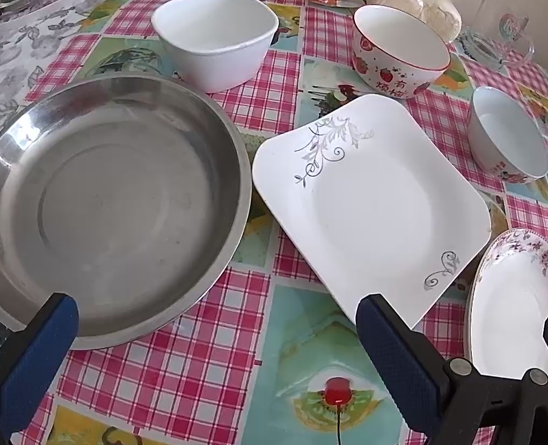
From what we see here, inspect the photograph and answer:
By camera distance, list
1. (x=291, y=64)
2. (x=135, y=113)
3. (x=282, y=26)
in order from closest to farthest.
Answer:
(x=135, y=113) → (x=291, y=64) → (x=282, y=26)

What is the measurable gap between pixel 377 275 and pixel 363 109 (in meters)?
0.144

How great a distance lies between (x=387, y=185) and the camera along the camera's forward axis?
270 millimetres

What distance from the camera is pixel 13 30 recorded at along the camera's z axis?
1.068 feet

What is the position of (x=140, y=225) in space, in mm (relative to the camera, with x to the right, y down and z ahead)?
(-99, 3, 232)

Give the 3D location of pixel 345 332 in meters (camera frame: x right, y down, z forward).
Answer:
(0.052, 0.077, 0.221)

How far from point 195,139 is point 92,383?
0.672 ft

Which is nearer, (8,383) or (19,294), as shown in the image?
(8,383)

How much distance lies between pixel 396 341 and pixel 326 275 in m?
0.129

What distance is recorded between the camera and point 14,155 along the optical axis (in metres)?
0.223

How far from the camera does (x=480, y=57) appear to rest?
0.409 m

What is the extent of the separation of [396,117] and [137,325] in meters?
0.269

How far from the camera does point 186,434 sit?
17.4 centimetres

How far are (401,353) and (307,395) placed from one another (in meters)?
0.142

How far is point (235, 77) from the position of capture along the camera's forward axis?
28.6cm

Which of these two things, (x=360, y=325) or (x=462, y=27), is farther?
(x=462, y=27)

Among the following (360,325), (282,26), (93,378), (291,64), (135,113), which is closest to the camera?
(360,325)

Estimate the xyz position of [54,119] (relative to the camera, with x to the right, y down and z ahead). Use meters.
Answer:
(-0.201, -0.095, 0.245)

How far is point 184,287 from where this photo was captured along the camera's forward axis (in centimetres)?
19.9

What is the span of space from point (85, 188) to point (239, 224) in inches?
5.45

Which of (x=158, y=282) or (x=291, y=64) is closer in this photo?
(x=158, y=282)

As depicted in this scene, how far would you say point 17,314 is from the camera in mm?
165

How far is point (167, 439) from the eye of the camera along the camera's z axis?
170 millimetres
